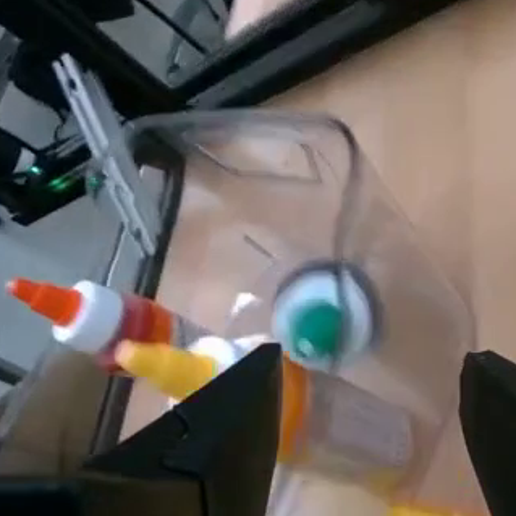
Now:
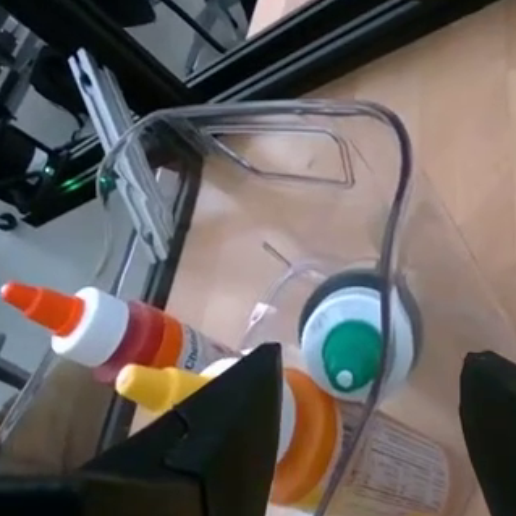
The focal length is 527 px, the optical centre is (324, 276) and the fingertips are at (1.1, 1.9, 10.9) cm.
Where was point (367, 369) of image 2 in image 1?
[327, 341]
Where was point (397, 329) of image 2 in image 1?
[353, 307]
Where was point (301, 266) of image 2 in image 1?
[280, 256]
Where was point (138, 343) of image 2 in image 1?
[132, 331]
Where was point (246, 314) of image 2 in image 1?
[230, 302]
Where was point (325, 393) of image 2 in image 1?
[295, 365]
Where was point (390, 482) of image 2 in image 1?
[359, 443]
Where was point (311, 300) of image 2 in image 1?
[283, 284]
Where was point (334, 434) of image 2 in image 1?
[303, 400]
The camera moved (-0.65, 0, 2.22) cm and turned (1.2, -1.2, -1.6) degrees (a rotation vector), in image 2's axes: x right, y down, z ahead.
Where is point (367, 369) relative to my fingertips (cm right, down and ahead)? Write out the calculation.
Match in image 1: (327, 341)
Lens distortion: small
Corrected for the turn = (327, 341) rotated by (-1.2, 1.2, 1.6) degrees = (336, 352)
Parallax in x = 336 - 367 = -31 px
Pixels from centre = 336 - 324 = 12 px
Depth = (focal length × move right - pixels from centre × move ahead) / parallax = (527 × (-0.65) - 12 × 2.22) / (-31) = (-342.55 - 26.64) / (-31) = -369.19 / (-31) = 11.9 cm
Right of the camera = (x - centre x) × depth / focal length = (367 - 324) × 11.9 / 527 = 1.0 cm
Down from the camera = (y - centre y) × depth / focal length = (369 - 276) × 11.9 / 527 = 2.1 cm
From the fingertips = (right, down, depth) - fingertips = (1.0, 2.1, 11.9) - (1.1, 1.9, 10.9) = (-0.1, 0.2, 1.0) cm
Is that point where the fingertips would close? maybe
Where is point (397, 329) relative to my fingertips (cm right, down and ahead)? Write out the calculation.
Match in image 1: (353, 307)
Lens distortion: small
Corrected for the turn = (353, 307) rotated by (-1.2, 1.2, 1.6) degrees = (363, 319)
Parallax in x = 363 - 397 = -34 px
Pixels from centre = 363 - 324 = 39 px
Depth = (focal length × move right - pixels from centre × move ahead) / parallax = (527 × (-0.65) - 39 × 2.22) / (-34) = (-342.55 - 86.58) / (-34) = -429.13 / (-34) = 12.6 cm
Right of the camera = (x - centre x) × depth / focal length = (397 - 324) × 12.6 / 527 = 1.7 cm
Down from the camera = (y - centre y) × depth / focal length = (329 - 276) × 12.6 / 527 = 1.3 cm
From the fingertips = (right, down, depth) - fingertips = (1.7, 1.3, 12.6) - (1.1, 1.9, 10.9) = (0.6, -0.6, 1.7) cm
Is that point where the fingertips would close? no
